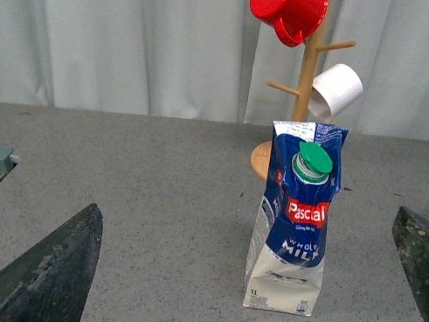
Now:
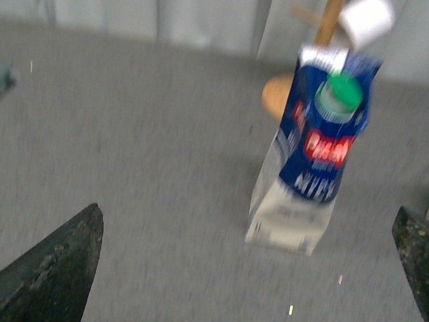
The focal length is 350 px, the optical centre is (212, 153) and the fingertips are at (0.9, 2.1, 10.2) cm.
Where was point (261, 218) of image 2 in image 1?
[256, 282]
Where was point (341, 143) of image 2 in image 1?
[319, 207]
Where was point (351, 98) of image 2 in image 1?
[323, 166]
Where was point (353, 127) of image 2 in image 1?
[327, 192]
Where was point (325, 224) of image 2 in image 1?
[318, 286]
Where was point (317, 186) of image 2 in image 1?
[302, 250]
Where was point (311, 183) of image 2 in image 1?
[297, 246]
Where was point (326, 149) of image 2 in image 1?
[306, 213]
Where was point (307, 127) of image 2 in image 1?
[286, 194]
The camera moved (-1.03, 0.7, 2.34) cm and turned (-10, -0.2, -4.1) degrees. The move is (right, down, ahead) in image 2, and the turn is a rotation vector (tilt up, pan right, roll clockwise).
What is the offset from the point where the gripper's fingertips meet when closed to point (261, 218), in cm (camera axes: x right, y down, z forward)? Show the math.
Match in image 1: (256, 282)
Lens distortion: small
Without the rotation = (256, 282) rotated by (10, 0.2, 4.1) degrees = (248, 219)
Disparity in x = 248 − 261 = -13 px
Pixels from centre = 248 − 212 = 36 px
Depth = (focal length × move right − pixels from centre × move ahead) / disparity = (350 × (-1.03) − 36 × 2.34) / (-13) = (-360.5 − 84.24) / (-13) = -444.74 / (-13) = 34.2 cm
Right of the camera = (x − centre x) × depth / focal length = (261 − 212) × 34.2 / 350 = 4.8 cm
Down from the camera = (y − centre y) × depth / focal length = (218 − 153) × 34.2 / 350 = 6.4 cm
From the fingertips = (right, down, depth) − fingertips = (4.8, 6.4, 34.2) − (0.9, 2.1, 10.2) = (3.9, 4.3, 24.0) cm
Between the fingers? no
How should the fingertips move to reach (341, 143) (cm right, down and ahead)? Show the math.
Match in image 1: (319, 207)
Lens distortion: small
Without the rotation = (319, 207) rotated by (10, 0.2, 4.1) degrees = (317, 153)
Disparity in x = 317 − 341 = -24 px
Pixels from centre = 317 − 212 = 105 px
Depth = (focal length × move right − pixels from centre × move ahead) / disparity = (350 × (-1.03) − 105 × 2.34) / (-24) = (-360.5 − 245.7) / (-24) = -606.2 / (-24) = 25.3 cm
Right of the camera = (x − centre x) × depth / focal length = (341 − 212) × 25.3 / 350 = 9.3 cm
Down from the camera = (y − centre y) × depth / focal length = (143 − 153) × 25.3 / 350 = -0.7 cm
From the fingertips = (right, down, depth) − fingertips = (9.3, -0.7, 25.3) − (0.9, 2.1, 10.2) = (8.4, -2.8, 15.1) cm
Between the fingers? no
